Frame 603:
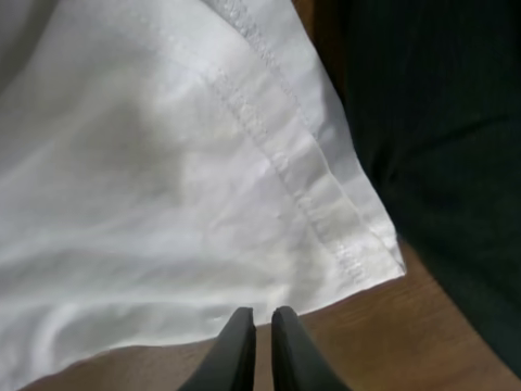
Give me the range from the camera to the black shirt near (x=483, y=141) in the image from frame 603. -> 12.5 cm from the camera.
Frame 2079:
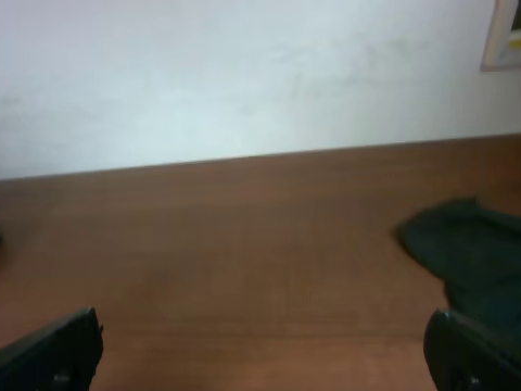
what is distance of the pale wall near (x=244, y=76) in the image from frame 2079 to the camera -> About 63.0 cm from the camera.
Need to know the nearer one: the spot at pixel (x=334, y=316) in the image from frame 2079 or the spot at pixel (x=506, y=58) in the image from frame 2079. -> The spot at pixel (x=334, y=316) in the image from frame 2079, by the look of it.
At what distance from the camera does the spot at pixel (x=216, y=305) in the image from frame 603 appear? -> 17.8 cm or so.
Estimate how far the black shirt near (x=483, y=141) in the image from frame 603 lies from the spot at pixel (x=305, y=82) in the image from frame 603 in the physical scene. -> roughly 6.7 cm
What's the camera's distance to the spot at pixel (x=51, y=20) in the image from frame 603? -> 12.0 cm, roughly.
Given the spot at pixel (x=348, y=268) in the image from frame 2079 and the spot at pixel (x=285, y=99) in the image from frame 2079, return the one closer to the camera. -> The spot at pixel (x=348, y=268) in the image from frame 2079 is the nearer one.
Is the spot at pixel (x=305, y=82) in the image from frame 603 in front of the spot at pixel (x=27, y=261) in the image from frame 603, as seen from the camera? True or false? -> True
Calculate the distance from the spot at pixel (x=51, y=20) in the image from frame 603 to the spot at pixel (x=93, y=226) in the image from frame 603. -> I get 8.5 cm.
